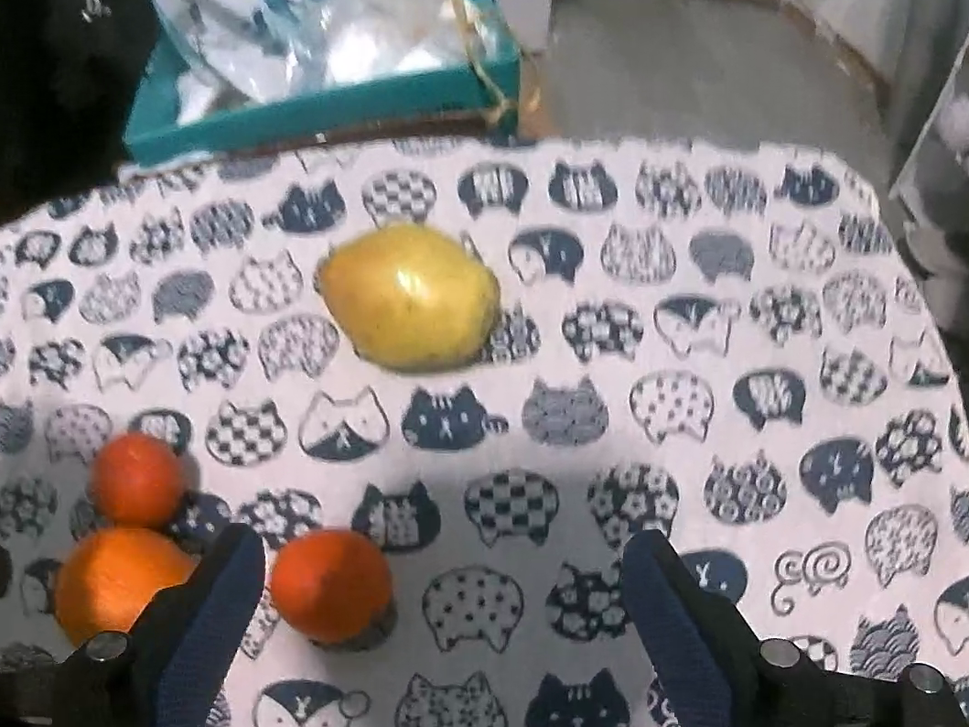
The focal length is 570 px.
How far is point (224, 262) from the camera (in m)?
0.30
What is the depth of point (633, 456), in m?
0.24
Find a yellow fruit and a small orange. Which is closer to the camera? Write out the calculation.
Yellow fruit: at (414, 299), depth ≈ 22.8 cm
Small orange: at (119, 568), depth ≈ 18.1 cm
Depths: 18.1 < 22.8
Answer: small orange
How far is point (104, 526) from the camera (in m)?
0.24
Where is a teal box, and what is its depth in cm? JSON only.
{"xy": [154, 138], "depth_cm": 40.4}
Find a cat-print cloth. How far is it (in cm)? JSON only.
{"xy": [714, 357], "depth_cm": 25.6}
